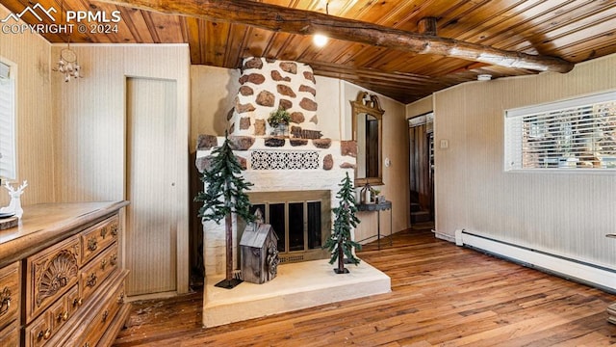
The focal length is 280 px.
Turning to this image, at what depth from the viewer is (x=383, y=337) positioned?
2090 mm

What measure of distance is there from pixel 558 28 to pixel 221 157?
3.14 m

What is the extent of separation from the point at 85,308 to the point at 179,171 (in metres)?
1.42

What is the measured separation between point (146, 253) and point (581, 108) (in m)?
4.87

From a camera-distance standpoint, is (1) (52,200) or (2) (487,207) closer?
(1) (52,200)

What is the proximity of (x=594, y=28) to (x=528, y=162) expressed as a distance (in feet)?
5.55

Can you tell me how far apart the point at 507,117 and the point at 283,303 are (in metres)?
3.72

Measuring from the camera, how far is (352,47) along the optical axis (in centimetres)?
300

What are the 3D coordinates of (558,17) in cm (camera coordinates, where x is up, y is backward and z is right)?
(125, -229, 201)

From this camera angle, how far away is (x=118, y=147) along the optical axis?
264cm

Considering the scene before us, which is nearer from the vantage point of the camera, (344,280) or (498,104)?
(344,280)

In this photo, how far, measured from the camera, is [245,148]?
297cm

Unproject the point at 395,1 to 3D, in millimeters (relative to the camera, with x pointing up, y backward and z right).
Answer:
(1265, -2096, 641)

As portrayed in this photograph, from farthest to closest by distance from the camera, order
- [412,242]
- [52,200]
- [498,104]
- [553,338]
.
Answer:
[412,242]
[498,104]
[52,200]
[553,338]

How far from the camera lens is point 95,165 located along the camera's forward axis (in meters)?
2.60

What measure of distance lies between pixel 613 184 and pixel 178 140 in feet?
14.4

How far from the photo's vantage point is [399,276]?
3240mm

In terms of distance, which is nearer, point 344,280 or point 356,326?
point 356,326

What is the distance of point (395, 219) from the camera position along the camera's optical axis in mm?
5262

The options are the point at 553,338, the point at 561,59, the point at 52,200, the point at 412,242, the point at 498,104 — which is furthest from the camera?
the point at 412,242

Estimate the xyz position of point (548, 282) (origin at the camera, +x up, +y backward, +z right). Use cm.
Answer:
(-116, -303, 256)

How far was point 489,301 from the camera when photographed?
8.63ft

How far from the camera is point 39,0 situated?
6.30 feet
